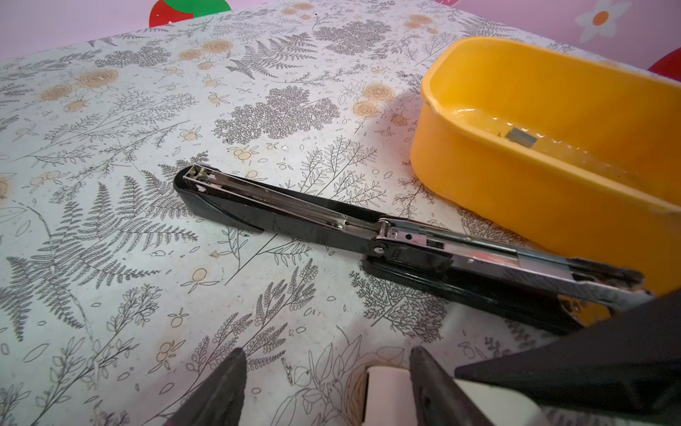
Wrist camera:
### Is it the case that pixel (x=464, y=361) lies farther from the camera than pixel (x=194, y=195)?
No.

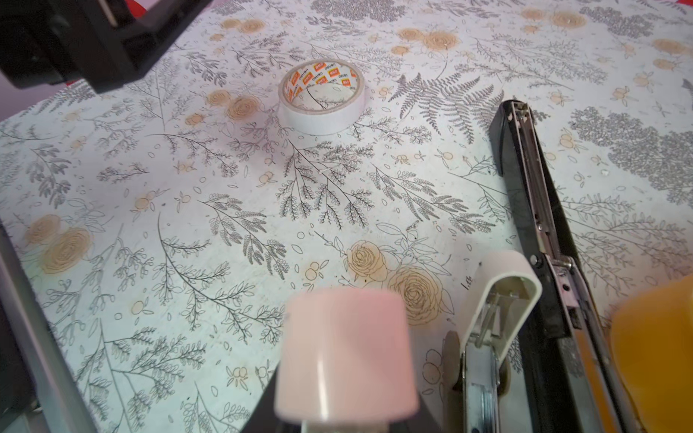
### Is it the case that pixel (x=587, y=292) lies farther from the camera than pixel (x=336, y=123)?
No.

